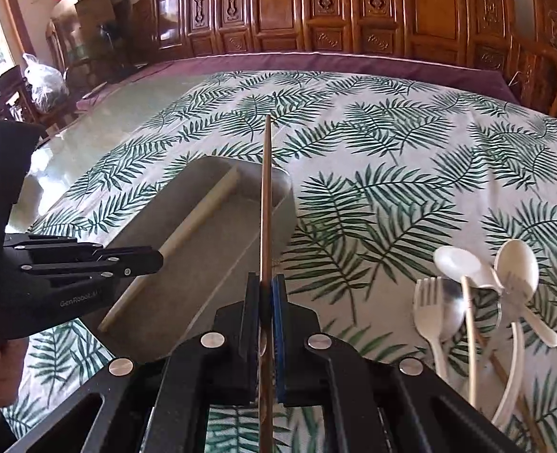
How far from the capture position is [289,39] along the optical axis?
1128 millimetres

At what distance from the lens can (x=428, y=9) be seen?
791 millimetres

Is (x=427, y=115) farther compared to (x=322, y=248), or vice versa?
(x=427, y=115)

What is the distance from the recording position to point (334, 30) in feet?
3.346

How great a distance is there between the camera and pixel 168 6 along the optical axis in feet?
4.138

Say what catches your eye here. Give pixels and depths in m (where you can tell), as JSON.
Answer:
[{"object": "metal spoon", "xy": [452, 304], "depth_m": 0.192}, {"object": "white spoon", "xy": [454, 263], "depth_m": 0.209}, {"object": "white fork", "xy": [428, 299], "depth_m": 0.197}, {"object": "brown chopstick", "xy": [266, 199]}, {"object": "leaf-patterned cloth", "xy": [385, 156], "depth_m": 0.345}, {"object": "pale chopstick", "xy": [200, 219], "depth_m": 0.306}]

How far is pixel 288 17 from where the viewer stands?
1.067 metres

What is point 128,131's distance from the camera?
0.525 meters

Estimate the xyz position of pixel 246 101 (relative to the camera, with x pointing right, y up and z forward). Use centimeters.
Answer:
(-5.9, 23.6, 51.6)

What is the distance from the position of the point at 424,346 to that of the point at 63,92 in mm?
1979

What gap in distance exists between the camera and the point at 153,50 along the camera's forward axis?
1473mm

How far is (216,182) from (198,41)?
4.707ft

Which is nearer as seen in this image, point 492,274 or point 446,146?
point 492,274

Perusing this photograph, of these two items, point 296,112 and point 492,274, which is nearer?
point 492,274

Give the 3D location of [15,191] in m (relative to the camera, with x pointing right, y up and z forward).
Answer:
(-0.121, 0.014, 0.094)

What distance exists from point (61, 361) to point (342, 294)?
0.890ft

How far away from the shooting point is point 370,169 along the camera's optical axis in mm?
331
